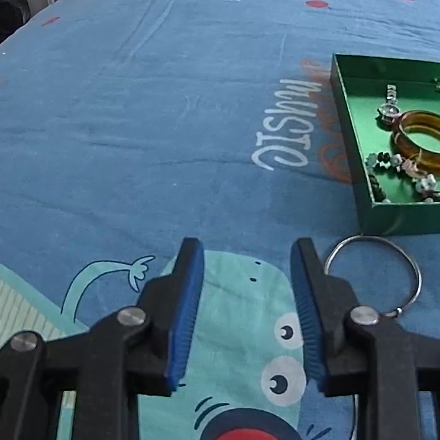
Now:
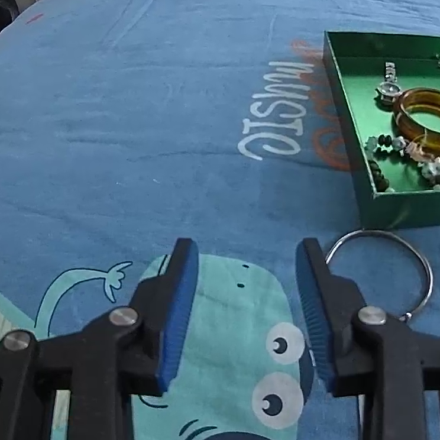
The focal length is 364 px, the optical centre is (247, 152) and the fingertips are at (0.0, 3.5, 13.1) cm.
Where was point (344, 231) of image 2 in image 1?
[344, 236]
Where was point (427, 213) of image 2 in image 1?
[418, 223]
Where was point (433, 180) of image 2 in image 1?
[425, 194]
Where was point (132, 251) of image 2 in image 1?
[153, 247]
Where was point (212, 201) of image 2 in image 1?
[226, 206]
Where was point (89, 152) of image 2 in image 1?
[107, 156]
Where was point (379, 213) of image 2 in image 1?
[376, 221]
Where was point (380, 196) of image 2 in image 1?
[378, 205]
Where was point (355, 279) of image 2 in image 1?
[351, 280]
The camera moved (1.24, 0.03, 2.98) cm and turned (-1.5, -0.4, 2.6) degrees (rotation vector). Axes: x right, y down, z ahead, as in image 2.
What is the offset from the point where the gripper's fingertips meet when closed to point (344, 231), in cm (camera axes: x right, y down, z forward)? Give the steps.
Match in image 1: (344, 236)
Lens distortion: small
With the camera's turn undone = (344, 236) rotated by (1.5, 0.4, -2.6) degrees = (350, 222)
Shift in y = 222 - 231 = -9 px, too small to triangulate
Depth by eye ~ 22.6 cm
Right of the camera ~ 6.3 cm
Down from the camera ~ 5.1 cm
Offset = (right, down, depth) - fingertips = (6.3, 5.1, 22.6) - (0.0, 3.5, 13.1) = (6.3, 1.6, 9.5) cm
If I closed now, would that point be between the fingertips? no
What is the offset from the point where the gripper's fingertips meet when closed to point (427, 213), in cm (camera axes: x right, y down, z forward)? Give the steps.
Match in image 1: (418, 223)
Lens distortion: too large to triangulate
Depth by eye ~ 21.0 cm
Right of the camera ~ 11.5 cm
Down from the camera ~ 3.9 cm
Offset = (right, down, depth) - fingertips = (11.5, 3.9, 21.0) - (0.0, 3.5, 13.1) = (11.5, 0.4, 7.9) cm
If I closed now, would that point be between the fingertips? no
